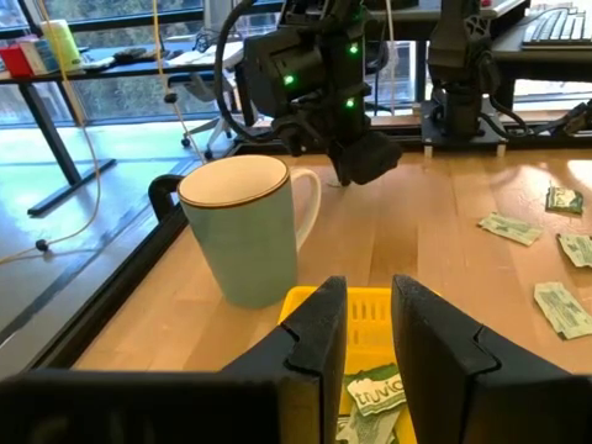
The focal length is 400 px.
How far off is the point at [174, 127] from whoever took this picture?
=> About 3383 millimetres.
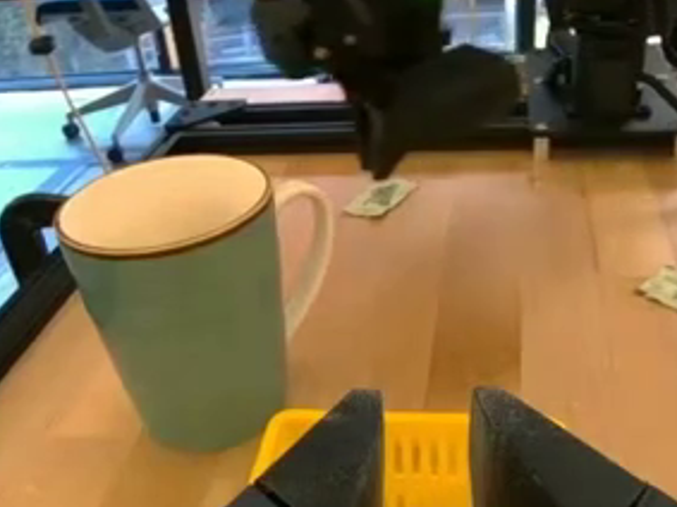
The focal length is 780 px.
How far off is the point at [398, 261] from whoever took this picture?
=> About 503 millimetres.
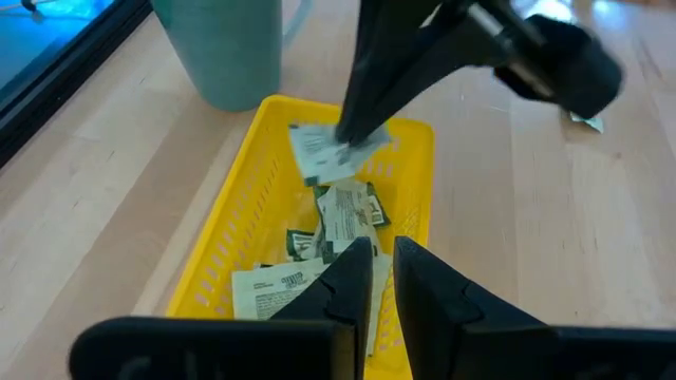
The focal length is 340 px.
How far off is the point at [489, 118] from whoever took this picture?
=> About 308 millimetres.
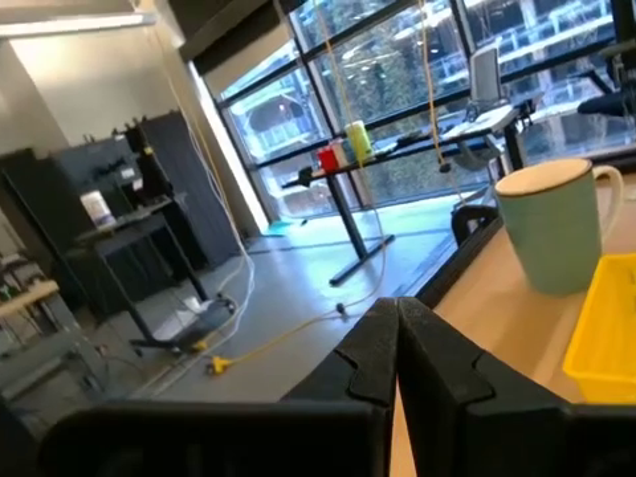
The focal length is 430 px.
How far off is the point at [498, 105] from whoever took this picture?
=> About 2295 millimetres.
